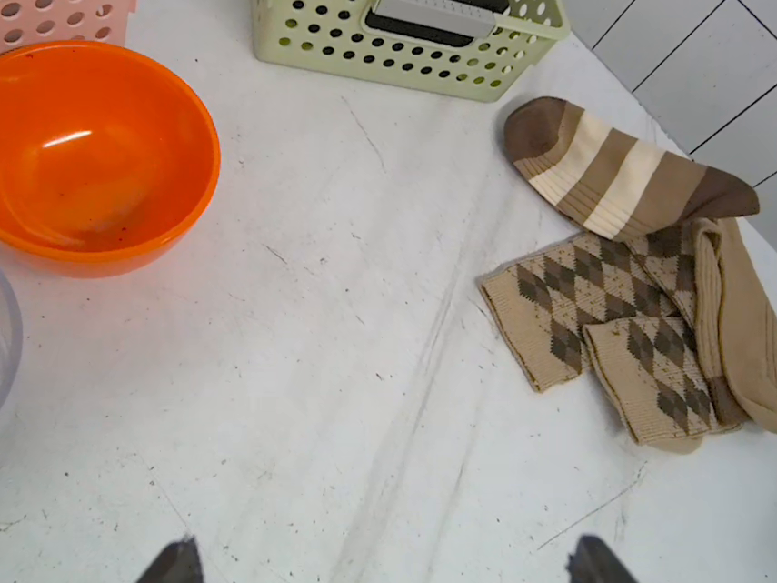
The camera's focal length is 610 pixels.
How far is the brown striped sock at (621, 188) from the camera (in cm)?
43.1
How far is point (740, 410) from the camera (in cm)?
41.0
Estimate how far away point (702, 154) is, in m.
0.607
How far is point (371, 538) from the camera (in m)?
0.290
